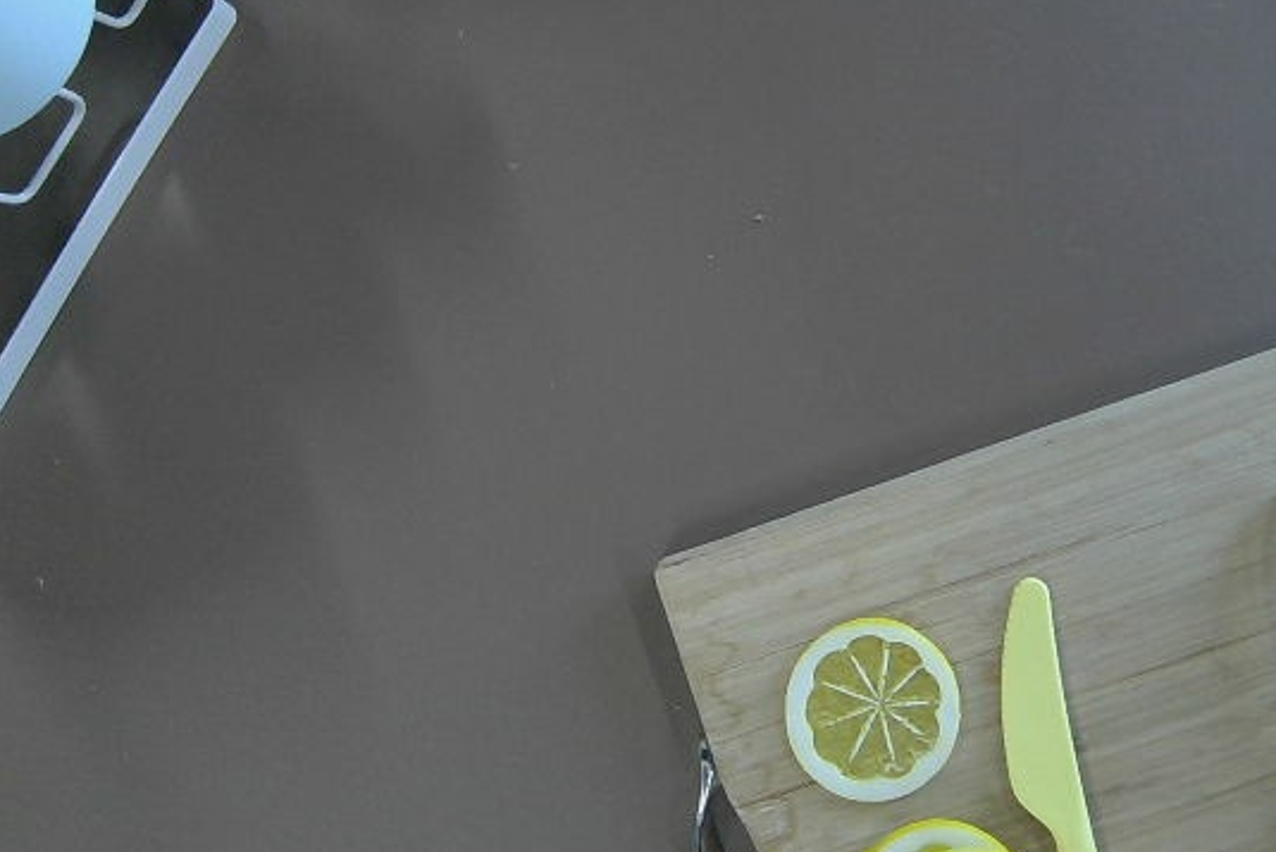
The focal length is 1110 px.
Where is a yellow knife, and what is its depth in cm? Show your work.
Position in the image: (1033, 714)
Opposite edges: (1008, 763), (1074, 749)
Size in the image = √((1074 - 1008)² + (763 - 749)²) = 67 px
Physical size ≈ 2.2 cm
Depth = focal length · physical size / size in the image = 1110 · 2.2 / 67 = 36.4 cm
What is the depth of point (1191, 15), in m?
0.401
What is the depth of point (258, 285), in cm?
40.2
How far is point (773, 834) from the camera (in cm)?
36.8
